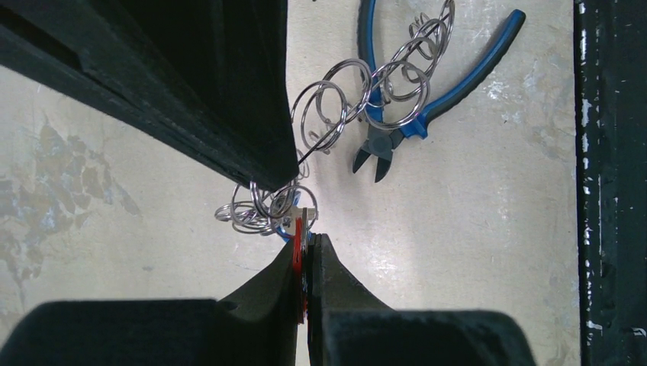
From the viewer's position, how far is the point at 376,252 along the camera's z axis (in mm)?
274

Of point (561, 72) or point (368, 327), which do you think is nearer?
point (368, 327)

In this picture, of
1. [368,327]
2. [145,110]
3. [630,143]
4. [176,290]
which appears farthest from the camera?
[176,290]

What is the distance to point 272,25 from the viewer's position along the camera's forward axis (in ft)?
0.270

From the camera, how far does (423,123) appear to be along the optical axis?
8.98 inches

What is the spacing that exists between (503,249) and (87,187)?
0.368 meters

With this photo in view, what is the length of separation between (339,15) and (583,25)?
0.168 m

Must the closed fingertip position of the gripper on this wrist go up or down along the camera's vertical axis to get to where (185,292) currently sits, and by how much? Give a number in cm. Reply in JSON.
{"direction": "down", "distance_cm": 7.6}

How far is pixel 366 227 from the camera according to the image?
27.1cm

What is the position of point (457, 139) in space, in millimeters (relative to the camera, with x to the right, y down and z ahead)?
(98, -35, 248)

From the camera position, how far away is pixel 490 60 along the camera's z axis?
219 millimetres

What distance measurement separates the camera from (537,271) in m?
0.258

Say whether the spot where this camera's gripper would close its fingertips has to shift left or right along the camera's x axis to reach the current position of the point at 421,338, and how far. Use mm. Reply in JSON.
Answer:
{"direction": "right", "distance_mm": 17}

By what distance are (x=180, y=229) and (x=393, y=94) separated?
21.8 centimetres

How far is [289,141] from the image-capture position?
0.096 metres

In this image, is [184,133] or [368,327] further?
[184,133]

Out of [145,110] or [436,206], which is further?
[436,206]

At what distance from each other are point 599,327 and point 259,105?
320 millimetres

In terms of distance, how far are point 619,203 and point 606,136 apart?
0.050 meters

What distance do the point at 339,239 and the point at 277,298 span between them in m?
0.200

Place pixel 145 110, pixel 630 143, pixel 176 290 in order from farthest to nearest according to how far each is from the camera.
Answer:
pixel 176 290 > pixel 630 143 > pixel 145 110

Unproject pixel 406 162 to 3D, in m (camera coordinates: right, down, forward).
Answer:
(0.061, -0.018, 0.256)

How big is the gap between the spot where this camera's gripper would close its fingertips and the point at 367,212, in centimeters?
12.6

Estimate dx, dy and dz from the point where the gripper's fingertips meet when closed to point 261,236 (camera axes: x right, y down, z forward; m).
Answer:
(-0.051, 0.020, 0.137)

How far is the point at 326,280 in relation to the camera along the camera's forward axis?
0.304 ft

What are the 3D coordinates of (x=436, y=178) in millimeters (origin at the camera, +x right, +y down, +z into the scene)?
(84, -5, 256)

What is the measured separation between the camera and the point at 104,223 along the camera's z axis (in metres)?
0.305
